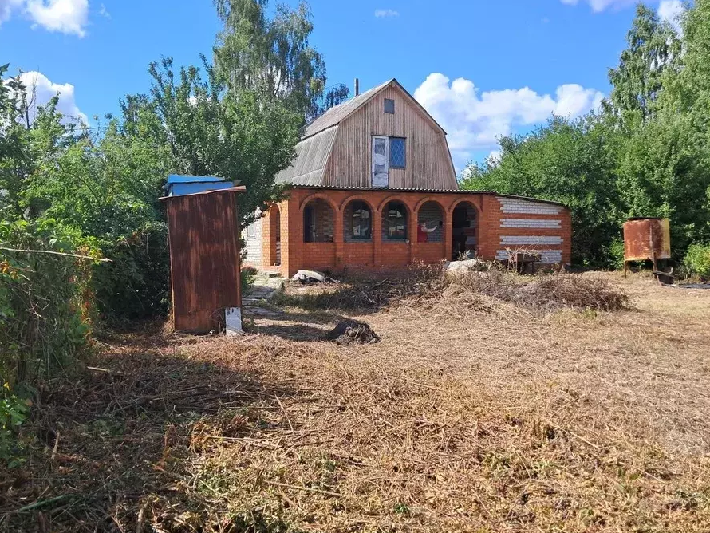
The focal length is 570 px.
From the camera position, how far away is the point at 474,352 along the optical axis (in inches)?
282

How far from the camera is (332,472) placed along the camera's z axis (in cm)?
346

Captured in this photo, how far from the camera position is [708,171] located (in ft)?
67.0

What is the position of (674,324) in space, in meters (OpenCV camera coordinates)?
(5.32, 0.96, 9.47)

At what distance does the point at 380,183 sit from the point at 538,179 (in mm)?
6431

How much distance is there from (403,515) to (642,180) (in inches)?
820

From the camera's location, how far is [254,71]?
97.9 feet

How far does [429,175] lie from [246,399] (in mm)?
21263

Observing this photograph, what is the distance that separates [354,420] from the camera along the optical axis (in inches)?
169

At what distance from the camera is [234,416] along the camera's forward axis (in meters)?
4.16

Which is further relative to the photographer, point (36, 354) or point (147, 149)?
point (147, 149)

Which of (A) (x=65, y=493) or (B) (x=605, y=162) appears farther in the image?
(B) (x=605, y=162)

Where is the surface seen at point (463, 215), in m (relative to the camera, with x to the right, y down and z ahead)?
(4.46, -2.09, 23.56)

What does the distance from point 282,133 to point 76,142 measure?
4.20 meters

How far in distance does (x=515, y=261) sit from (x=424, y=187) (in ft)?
35.7

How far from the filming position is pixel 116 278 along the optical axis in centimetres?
825

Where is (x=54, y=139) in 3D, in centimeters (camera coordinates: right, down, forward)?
(-517, -219, 990)

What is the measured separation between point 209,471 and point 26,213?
6743 millimetres

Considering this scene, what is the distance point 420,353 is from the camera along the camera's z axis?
23.1 ft

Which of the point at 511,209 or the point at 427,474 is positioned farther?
the point at 511,209

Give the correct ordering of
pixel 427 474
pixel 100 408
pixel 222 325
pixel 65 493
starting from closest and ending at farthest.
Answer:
pixel 65 493 < pixel 427 474 < pixel 100 408 < pixel 222 325

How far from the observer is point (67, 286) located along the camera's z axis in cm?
474

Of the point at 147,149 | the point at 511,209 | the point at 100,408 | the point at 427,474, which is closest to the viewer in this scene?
the point at 427,474
